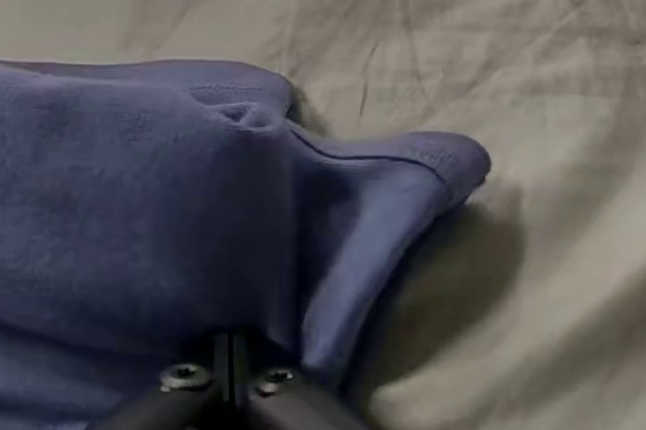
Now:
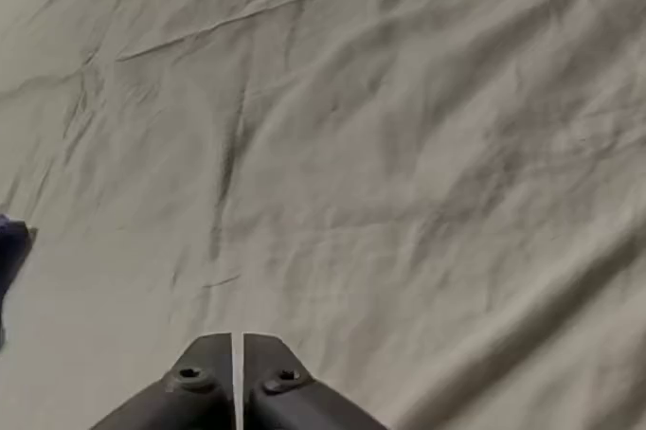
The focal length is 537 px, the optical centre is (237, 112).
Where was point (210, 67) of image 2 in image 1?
out of view
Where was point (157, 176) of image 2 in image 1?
out of view
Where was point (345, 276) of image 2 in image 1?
hidden
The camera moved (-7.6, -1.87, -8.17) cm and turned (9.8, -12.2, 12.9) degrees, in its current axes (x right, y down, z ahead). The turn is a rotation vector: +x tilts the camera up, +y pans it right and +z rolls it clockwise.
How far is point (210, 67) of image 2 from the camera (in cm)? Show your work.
Match in image 1: out of view, so can't triangulate
Depth ≈ 40.4 cm
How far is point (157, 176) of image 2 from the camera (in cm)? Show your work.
Match in image 1: out of view, so can't triangulate
Depth ≈ 36.5 cm
